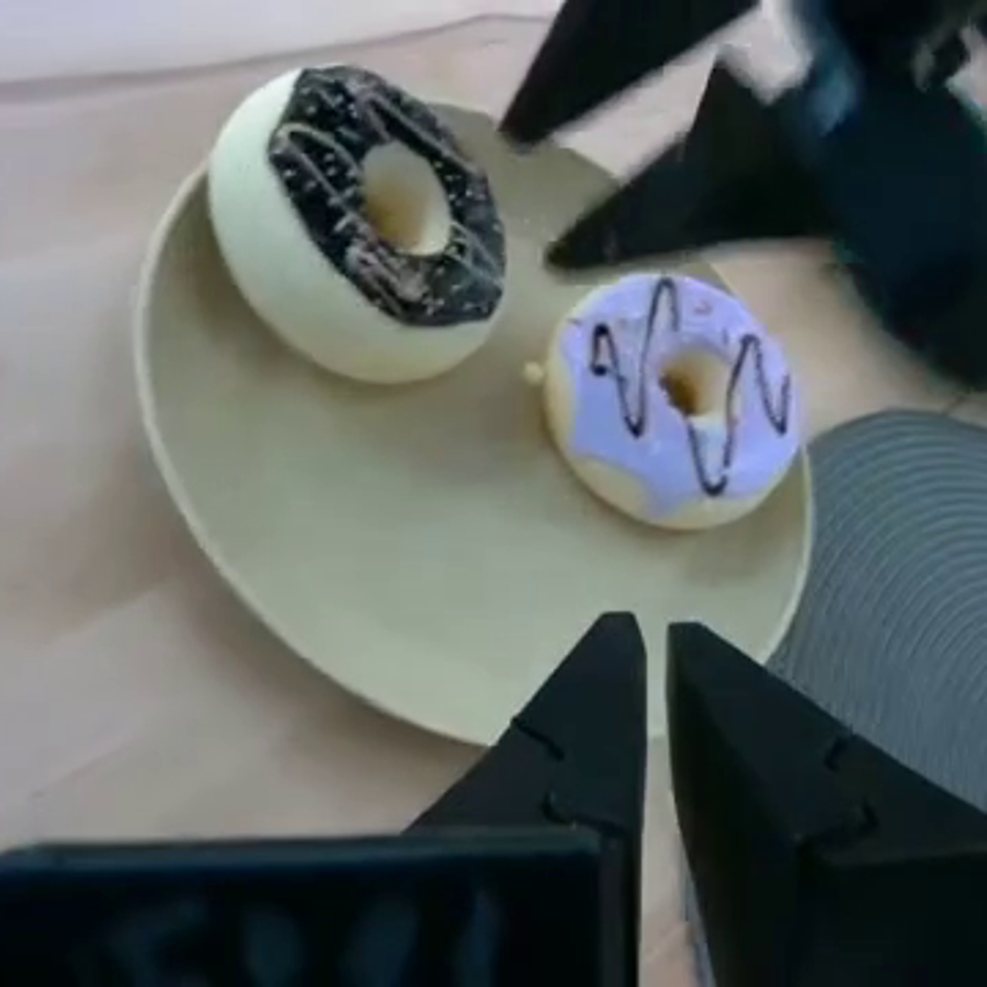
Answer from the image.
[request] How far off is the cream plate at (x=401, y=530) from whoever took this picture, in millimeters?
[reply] 222 mm
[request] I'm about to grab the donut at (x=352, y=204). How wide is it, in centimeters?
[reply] 7.6 cm
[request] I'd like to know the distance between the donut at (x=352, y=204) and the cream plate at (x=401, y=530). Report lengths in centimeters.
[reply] 7.9 cm
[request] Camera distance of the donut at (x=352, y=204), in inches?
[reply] 8.2 in
